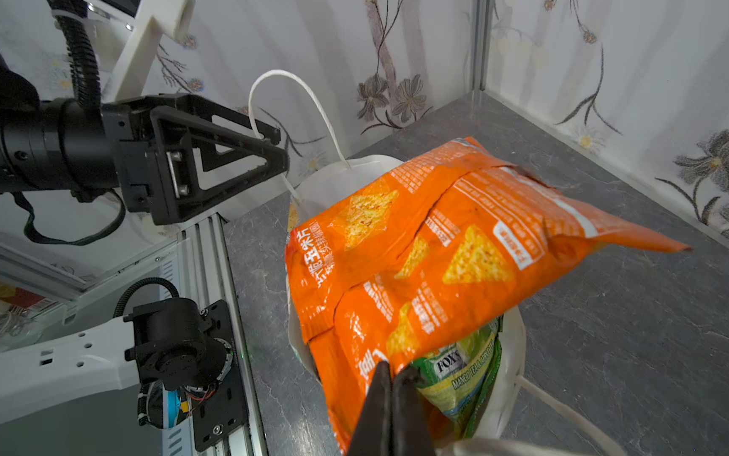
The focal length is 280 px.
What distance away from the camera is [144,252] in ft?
2.188

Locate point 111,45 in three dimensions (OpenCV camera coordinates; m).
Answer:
(-0.162, -0.110, 0.196)

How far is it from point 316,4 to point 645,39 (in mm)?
535

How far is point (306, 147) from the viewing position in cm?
67.5

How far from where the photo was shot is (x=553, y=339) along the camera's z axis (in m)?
0.378

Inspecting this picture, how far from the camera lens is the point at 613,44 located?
1.412 feet

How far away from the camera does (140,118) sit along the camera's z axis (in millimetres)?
199

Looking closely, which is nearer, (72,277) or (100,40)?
(100,40)

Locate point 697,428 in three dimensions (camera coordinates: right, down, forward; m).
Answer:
(0.376, 0.213, 0.298)

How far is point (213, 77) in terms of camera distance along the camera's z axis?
0.511 meters

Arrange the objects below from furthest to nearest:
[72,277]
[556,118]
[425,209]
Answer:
[72,277], [556,118], [425,209]

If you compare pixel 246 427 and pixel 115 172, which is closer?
pixel 115 172

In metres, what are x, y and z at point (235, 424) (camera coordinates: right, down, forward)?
(-0.038, 0.055, 0.093)

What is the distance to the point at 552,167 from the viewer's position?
0.531 metres

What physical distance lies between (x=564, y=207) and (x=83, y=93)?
270mm

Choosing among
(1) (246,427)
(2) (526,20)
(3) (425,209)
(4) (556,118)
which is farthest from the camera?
(4) (556,118)

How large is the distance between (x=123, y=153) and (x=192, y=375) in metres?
0.321

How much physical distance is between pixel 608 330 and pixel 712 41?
38.9 cm

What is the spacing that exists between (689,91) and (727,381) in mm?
371

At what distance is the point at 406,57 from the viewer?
2.069 feet

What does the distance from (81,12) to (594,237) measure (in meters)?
0.292

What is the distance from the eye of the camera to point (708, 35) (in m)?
0.328

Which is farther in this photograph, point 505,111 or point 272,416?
point 505,111
